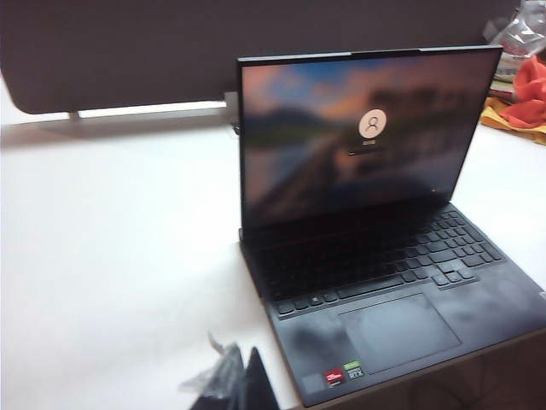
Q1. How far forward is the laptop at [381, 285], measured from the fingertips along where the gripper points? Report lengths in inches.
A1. Around 13 inches forward.

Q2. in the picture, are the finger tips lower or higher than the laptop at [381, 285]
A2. In the picture, the finger tips appear lower than the laptop at [381, 285].

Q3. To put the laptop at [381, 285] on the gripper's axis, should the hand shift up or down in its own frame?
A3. The gripper should go down.

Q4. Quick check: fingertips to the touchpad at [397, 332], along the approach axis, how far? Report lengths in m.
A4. Approximately 0.25 meters.

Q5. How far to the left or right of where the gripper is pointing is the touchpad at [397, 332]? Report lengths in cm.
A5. 14 centimeters to the right or so.

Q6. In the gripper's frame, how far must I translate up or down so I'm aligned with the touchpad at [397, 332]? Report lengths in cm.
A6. It's 26 centimeters down.

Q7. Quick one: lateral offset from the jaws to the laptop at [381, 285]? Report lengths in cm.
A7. 14 centimeters to the right, more or less.

